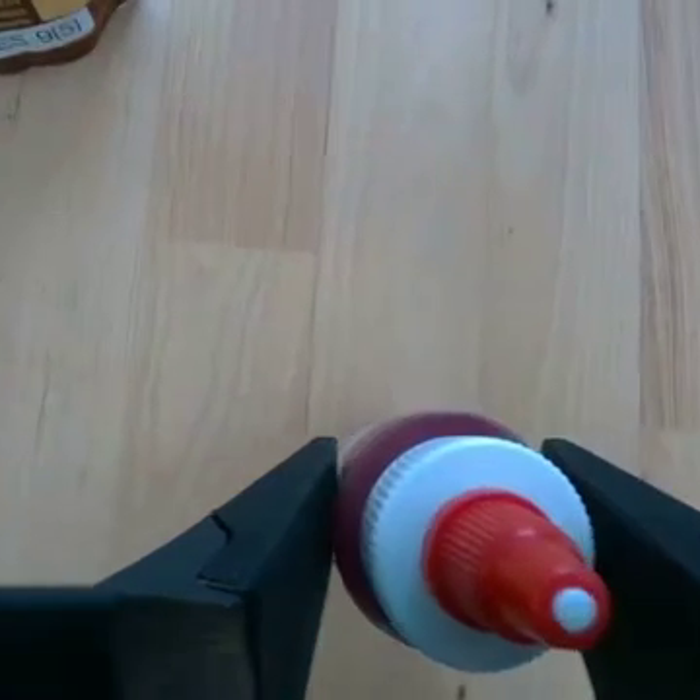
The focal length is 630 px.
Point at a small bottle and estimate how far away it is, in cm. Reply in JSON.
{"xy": [461, 518], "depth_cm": 7.4}
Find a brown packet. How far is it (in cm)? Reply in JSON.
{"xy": [16, 35], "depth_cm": 15.6}
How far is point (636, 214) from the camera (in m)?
0.188
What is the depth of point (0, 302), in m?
0.161
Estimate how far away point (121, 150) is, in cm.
17.0
